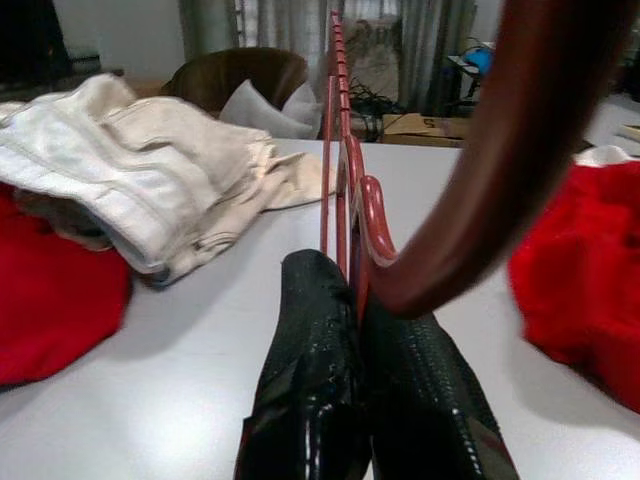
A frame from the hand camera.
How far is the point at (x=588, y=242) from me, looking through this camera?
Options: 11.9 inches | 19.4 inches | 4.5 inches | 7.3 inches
11.9 inches
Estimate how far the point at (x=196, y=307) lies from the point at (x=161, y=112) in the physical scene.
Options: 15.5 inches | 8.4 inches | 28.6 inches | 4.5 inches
8.4 inches
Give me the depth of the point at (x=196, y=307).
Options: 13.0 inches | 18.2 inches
13.0 inches
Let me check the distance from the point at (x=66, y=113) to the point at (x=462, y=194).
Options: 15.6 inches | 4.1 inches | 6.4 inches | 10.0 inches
15.6 inches
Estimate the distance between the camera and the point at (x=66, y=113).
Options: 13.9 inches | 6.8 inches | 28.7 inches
13.9 inches
